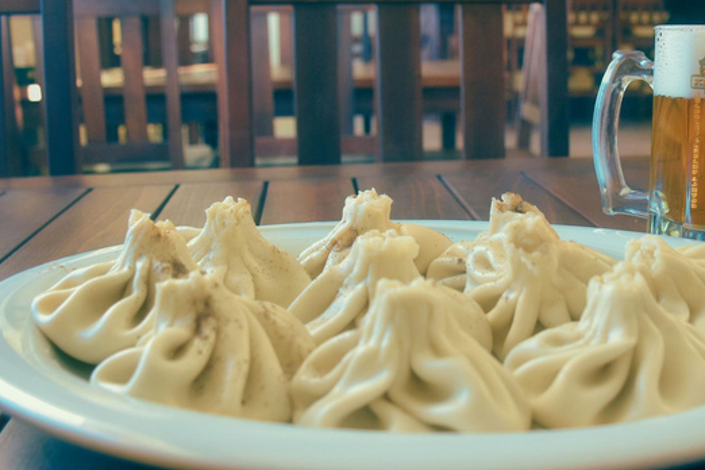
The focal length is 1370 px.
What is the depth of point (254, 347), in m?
0.796
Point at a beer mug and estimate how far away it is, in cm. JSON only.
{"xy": [702, 134], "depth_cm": 105.0}
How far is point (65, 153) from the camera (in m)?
1.537
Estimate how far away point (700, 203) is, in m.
1.050
